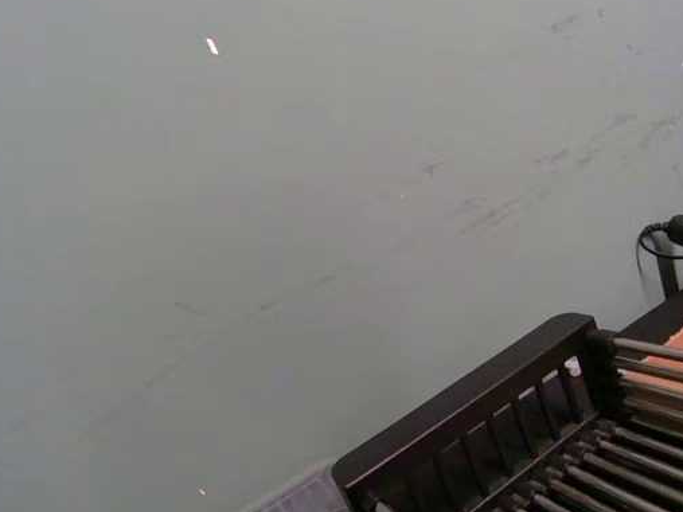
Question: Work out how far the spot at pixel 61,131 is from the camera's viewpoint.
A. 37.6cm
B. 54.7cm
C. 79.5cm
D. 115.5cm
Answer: A

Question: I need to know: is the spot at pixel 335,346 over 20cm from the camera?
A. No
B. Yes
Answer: B

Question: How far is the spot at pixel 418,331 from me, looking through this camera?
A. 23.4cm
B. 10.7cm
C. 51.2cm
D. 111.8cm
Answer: C

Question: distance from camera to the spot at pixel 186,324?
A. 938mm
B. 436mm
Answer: B

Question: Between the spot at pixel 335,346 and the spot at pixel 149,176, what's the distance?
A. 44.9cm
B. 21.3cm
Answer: B

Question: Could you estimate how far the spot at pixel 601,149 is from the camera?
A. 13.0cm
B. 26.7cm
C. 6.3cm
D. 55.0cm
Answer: D

